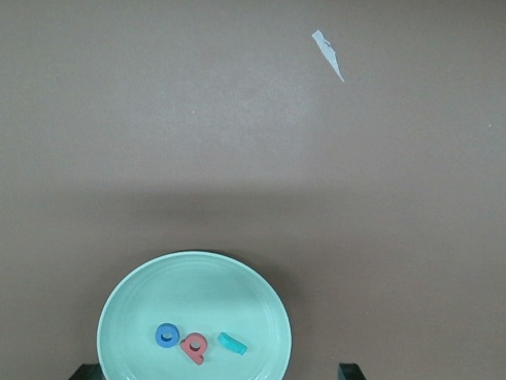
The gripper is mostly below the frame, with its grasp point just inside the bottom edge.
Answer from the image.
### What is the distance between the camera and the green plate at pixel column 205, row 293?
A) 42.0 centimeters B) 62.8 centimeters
A) 42.0 centimeters

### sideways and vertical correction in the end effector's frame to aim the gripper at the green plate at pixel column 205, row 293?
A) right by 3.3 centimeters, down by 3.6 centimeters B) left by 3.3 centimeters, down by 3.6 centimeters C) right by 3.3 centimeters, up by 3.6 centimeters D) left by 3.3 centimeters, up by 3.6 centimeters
B) left by 3.3 centimeters, down by 3.6 centimeters

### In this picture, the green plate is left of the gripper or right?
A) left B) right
A) left

